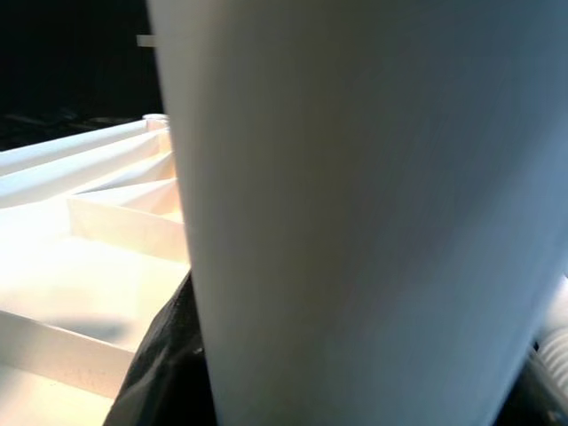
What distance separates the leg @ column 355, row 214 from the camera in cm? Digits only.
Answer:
5.3
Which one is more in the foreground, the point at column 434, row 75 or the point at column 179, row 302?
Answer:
point at column 434, row 75
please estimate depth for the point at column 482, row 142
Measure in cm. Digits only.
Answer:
4.9
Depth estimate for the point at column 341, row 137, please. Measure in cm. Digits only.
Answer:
5.0
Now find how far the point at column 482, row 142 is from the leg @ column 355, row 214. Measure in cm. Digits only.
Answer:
2.0
